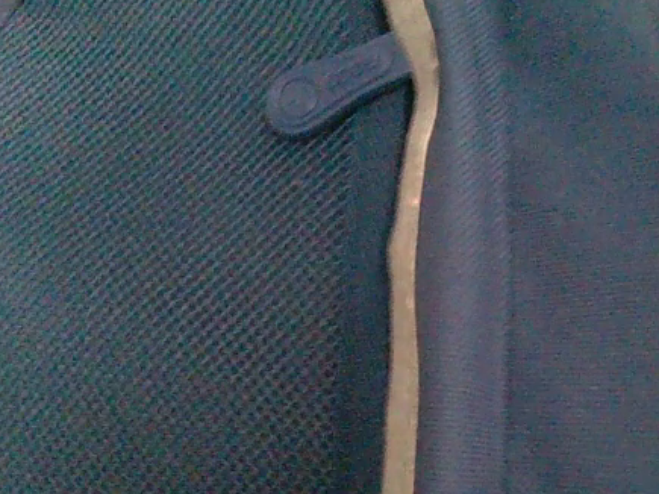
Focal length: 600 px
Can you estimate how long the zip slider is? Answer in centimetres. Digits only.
2.8
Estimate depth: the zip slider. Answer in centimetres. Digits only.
11.1
